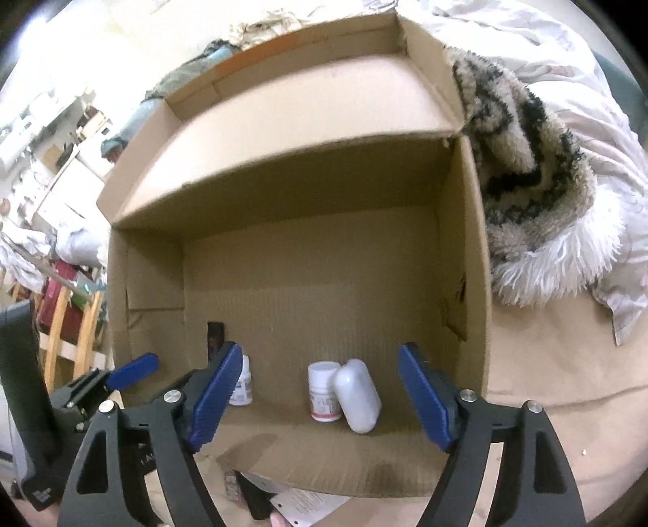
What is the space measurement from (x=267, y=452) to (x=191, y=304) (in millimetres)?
188

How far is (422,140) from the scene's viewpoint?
0.094 meters

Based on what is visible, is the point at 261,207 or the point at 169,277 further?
the point at 169,277

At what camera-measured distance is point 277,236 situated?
225mm

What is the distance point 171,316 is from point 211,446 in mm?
158

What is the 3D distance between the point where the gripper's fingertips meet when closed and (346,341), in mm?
76

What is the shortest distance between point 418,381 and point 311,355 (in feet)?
0.449

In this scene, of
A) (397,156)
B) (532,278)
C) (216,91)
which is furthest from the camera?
(216,91)

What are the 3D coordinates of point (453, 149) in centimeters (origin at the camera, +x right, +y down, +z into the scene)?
(6.3, -6.3, 9.6)

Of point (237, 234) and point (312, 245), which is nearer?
point (312, 245)

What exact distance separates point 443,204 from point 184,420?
18.1cm

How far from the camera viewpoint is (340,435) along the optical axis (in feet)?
0.527

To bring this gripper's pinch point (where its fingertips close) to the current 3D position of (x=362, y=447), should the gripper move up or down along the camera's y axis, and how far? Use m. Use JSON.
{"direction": "down", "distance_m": 0.078}

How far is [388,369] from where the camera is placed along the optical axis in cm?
18.9

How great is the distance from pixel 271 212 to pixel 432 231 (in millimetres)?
132

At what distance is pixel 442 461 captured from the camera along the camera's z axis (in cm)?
11.1

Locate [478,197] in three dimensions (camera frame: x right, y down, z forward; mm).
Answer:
(64, -35, 85)

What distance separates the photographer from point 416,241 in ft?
0.614

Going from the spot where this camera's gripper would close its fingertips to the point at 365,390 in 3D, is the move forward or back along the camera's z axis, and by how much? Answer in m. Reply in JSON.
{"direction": "forward", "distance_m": 0.036}

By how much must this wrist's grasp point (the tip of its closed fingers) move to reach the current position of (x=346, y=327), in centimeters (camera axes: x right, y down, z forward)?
(1.8, 0.1, 7.3)

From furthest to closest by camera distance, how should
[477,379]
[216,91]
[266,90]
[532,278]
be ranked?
[216,91] → [266,90] → [532,278] → [477,379]

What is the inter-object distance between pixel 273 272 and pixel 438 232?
0.147m

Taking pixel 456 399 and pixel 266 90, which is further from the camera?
pixel 266 90

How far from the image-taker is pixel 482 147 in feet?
0.512

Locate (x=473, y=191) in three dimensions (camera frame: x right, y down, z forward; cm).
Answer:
(6.3, -3.7, 8.6)

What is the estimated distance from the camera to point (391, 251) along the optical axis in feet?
0.634

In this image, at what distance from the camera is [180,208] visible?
0.160 metres
